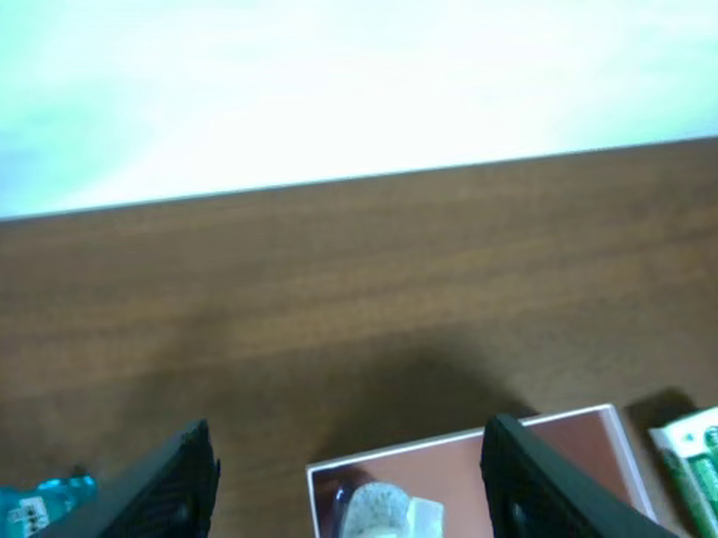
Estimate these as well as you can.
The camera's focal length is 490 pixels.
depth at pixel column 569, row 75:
38 cm.
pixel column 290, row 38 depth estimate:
29 cm.
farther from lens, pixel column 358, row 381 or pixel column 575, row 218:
Pixel column 575, row 218.
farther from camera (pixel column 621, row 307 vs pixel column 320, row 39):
Pixel column 621, row 307.
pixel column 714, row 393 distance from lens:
41 cm.
